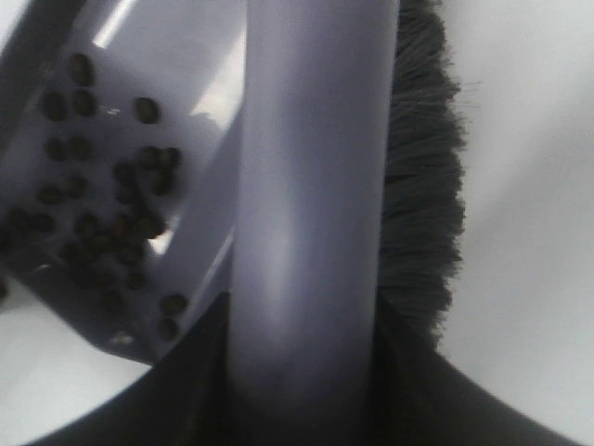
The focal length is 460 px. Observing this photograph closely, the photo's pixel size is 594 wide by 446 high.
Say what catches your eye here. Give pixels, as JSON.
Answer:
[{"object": "coffee beans", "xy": [98, 232]}]

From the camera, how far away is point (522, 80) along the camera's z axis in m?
0.152

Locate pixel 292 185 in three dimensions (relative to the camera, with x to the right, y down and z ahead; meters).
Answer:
(-0.001, -0.004, 0.089)

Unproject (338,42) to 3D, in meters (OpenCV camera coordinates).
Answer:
(0.008, -0.032, 0.089)

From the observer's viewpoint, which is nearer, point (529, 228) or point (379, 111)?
point (379, 111)

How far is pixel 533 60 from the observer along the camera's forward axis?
15.0cm

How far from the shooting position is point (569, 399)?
0.160 m

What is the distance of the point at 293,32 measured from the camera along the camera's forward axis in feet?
0.296

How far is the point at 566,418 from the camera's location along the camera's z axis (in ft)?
0.529

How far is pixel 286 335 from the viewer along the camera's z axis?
8.8cm

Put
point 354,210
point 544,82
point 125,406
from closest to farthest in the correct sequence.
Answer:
point 125,406
point 354,210
point 544,82

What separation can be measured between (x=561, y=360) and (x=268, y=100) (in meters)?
0.138

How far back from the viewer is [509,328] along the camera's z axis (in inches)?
6.42

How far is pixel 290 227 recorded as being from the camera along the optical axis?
89mm

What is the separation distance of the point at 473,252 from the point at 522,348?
37 mm

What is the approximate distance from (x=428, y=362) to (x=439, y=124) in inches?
3.74

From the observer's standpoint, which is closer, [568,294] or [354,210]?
[354,210]

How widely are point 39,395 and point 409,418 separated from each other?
20.9 cm
